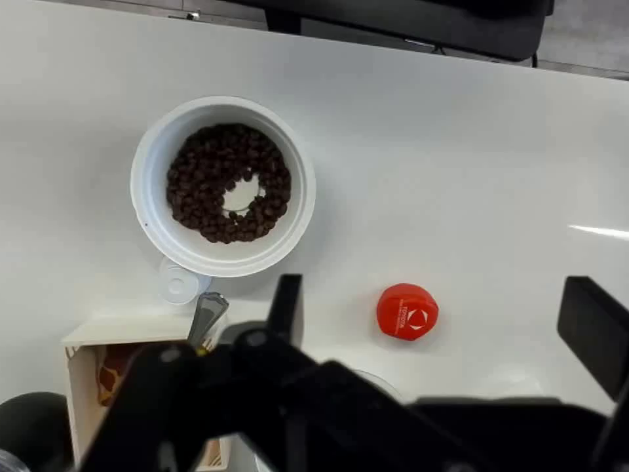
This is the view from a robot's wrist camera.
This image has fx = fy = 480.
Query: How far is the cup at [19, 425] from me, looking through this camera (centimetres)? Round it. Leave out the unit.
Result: 41
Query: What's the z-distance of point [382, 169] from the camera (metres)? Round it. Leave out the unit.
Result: 0.47
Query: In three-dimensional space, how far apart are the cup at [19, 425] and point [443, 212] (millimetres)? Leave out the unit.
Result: 423
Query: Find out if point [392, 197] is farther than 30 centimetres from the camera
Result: yes
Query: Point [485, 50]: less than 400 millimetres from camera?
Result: no
